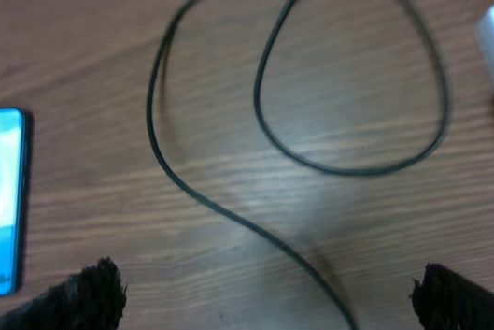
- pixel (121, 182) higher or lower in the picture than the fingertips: higher
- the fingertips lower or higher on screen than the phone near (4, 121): lower
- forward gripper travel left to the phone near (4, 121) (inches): 7.0
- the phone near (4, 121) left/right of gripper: left
